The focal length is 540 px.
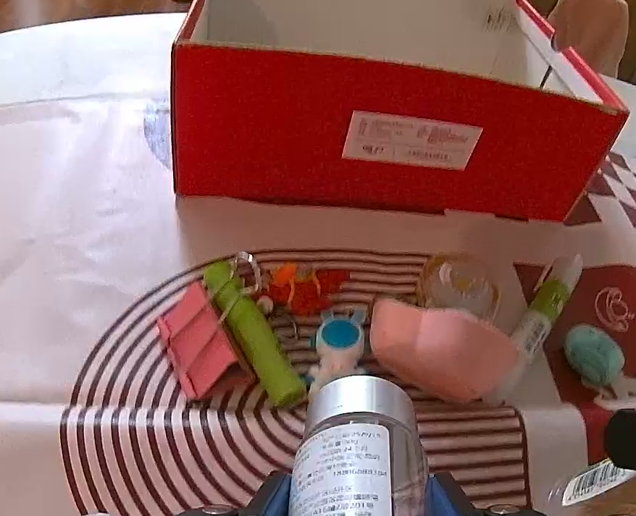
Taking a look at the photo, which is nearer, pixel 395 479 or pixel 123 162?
pixel 395 479

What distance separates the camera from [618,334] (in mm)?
310

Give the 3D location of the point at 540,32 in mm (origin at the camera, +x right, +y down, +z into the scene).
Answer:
(179, -197, 402)

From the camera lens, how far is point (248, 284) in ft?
0.975

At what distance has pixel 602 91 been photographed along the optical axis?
32.7 centimetres

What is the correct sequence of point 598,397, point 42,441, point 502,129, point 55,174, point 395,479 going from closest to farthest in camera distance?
point 395,479
point 42,441
point 598,397
point 502,129
point 55,174

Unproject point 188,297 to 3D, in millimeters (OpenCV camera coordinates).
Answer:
(-63, 18, 261)

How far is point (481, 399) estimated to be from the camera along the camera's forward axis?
25.9 cm

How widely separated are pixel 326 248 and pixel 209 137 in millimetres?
96

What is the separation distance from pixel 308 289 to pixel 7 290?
172 millimetres

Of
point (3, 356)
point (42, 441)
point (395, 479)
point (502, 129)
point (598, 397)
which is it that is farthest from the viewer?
point (502, 129)

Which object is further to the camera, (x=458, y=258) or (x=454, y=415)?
(x=458, y=258)

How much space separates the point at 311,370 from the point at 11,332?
161 millimetres

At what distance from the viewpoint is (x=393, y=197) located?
0.356 m

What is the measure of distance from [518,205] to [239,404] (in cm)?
24.2

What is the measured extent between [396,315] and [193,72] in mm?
164

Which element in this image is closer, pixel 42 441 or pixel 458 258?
pixel 42 441

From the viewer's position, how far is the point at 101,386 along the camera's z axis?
0.241m

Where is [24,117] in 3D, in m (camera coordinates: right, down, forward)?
(-0.240, -0.125, 0.391)

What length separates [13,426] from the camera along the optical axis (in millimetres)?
213

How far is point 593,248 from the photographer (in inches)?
14.30

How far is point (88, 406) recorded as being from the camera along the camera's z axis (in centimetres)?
23.2

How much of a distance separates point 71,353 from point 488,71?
0.449 metres
